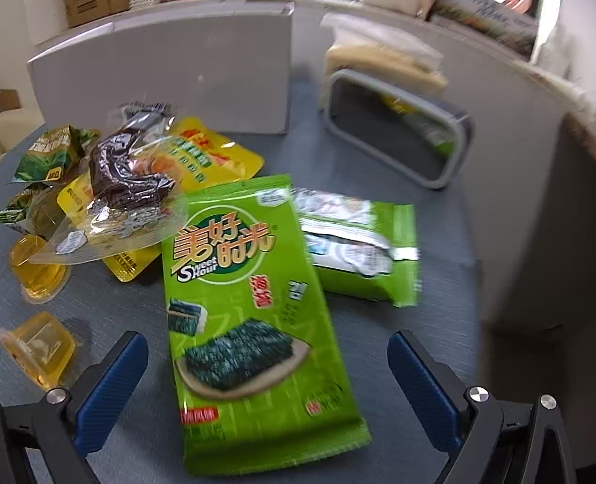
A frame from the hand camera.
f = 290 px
Report the depth value at the spot at pixel (257,451).
A) 16 centimeters B) 9 centimeters
Answer:
B
Let me know the depth of the spot at pixel (503,238).
A) 55 centimeters B) 28 centimeters C) 14 centimeters
Answer:
A
How much distance separates the camera from the spot at pixel (85,139)?
A) 16 centimeters B) 11 centimeters
Answer:
A
Which one's further back, the spot at pixel (51,352) or the spot at pixel (104,172)?
A) the spot at pixel (51,352) B) the spot at pixel (104,172)
Answer:
B
